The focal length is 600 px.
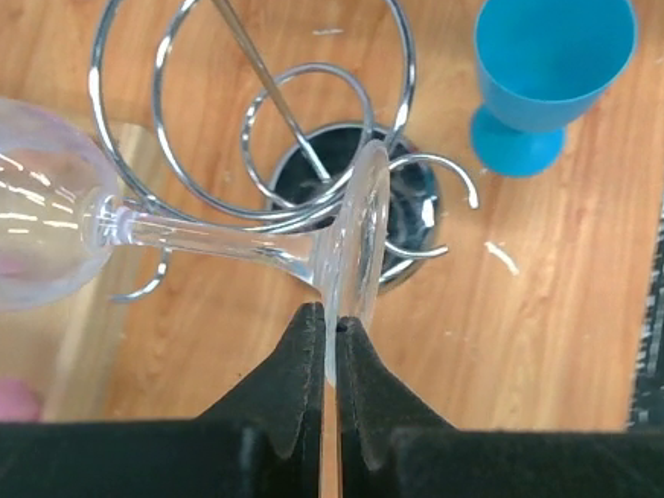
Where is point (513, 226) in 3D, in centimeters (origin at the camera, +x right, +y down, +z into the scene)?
(14.4, -1.8, 47.1)

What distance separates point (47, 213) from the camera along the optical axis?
16.5 centimetres

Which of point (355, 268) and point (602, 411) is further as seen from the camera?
point (602, 411)

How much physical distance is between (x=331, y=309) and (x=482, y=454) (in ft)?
0.35

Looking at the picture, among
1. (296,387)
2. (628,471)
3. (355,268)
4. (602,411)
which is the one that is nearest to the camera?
(628,471)

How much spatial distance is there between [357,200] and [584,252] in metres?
0.36

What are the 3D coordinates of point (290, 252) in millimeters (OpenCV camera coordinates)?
(-11, 1, 161)

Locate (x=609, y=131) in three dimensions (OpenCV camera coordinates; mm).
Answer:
(221, -93, 470)

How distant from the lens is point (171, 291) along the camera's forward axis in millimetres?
514

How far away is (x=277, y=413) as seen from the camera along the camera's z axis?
84 mm

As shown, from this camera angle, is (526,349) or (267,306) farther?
(267,306)

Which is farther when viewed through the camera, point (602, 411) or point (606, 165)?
point (606, 165)

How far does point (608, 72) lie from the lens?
331 millimetres

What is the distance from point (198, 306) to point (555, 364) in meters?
0.29

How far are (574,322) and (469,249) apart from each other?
0.10 meters

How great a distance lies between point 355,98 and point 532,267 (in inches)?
8.04

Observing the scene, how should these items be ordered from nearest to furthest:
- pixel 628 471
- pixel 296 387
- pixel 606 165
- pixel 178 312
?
pixel 628 471 → pixel 296 387 → pixel 606 165 → pixel 178 312

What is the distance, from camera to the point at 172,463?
0.108ft

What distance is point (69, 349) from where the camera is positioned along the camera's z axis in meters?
0.46

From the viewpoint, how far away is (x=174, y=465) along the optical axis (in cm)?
3.3

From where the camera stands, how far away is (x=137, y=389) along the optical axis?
0.50 metres

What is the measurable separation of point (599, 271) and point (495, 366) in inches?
4.23

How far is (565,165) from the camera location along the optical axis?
0.47m
